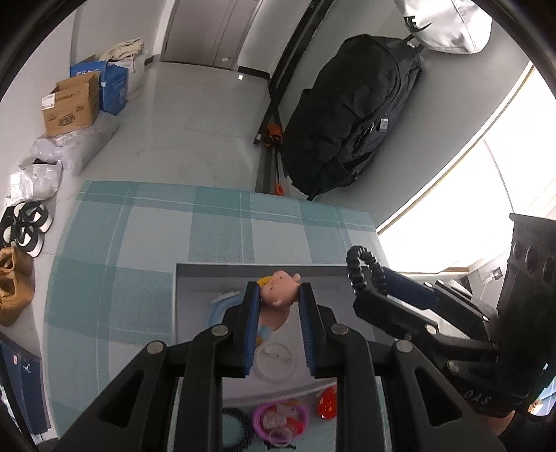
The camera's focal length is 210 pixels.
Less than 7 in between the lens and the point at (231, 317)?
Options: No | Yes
Yes
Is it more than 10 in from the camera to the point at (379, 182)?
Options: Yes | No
Yes
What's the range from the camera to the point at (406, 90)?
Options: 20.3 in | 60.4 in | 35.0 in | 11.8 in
11.8 in
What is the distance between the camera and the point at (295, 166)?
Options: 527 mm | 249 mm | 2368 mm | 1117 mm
527 mm
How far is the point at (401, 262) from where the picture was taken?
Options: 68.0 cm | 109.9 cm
68.0 cm
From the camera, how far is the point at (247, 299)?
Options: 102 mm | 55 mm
102 mm
